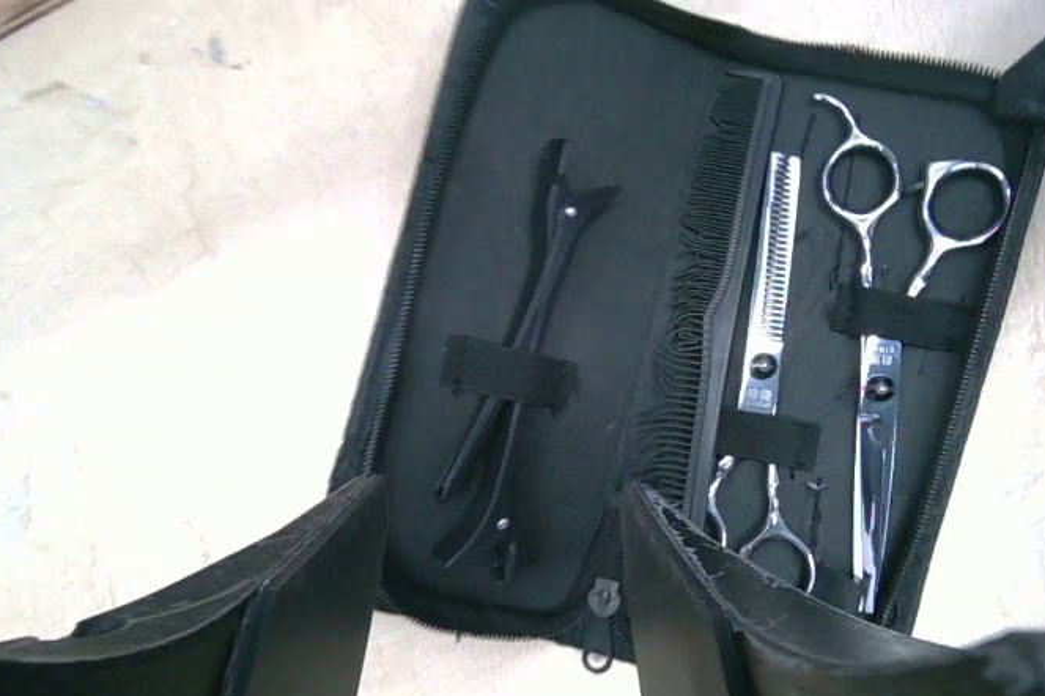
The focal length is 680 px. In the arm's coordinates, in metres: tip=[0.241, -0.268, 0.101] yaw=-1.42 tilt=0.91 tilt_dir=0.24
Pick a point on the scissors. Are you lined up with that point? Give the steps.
Scissors: pixel (882, 350)
Spot straight below the gripper: (535, 472)
Offset right in the image: about 0.111 m
Offset up in the image: about 0.041 m
Image right, in the arm's axes = (cos(yaw), sin(yaw)) = (cos(-1.42), sin(-1.42)) = (0.150, -0.989)
Image up, in the arm's axes = (-sin(yaw), cos(yaw)) = (0.989, 0.150)
Move = offset right * image right + offset up * image up = 0.111 * (0.150, -0.989) + 0.041 * (0.989, 0.150) = (0.057, -0.104) m
Target = tip + move = (0.241, -0.268) + (0.057, -0.104) = (0.298, -0.372) m
Length of the move = sqrt(0.057^2 + (-0.104)^2) = 0.119 m
Lined up (within 0.02 m)? 0.119 >= 0.02, so no
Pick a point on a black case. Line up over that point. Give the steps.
Black case: pixel (612, 74)
Spot straight below the gripper: (535, 472)
Offset right in the image: about 0.025 m
Offset up in the image: about 0.129 m
Image right, in the arm's axes = (cos(yaw), sin(yaw)) = (cos(-1.42), sin(-1.42)) = (0.150, -0.989)
Image up, in the arm's axes = (-sin(yaw), cos(yaw)) = (0.989, 0.150)
Move = offset right * image right + offset up * image up = 0.025 * (0.150, -0.989) + 0.129 * (0.989, 0.150) = (0.131, -0.005) m
Target = tip + move = (0.241, -0.268) + (0.131, -0.005) = (0.372, -0.273) m
Length of the move = sqrt(0.131^2 + (-0.005)^2) = 0.131 m
Lined up before moving (within 0.02 m)? 0.131 >= 0.02, so no
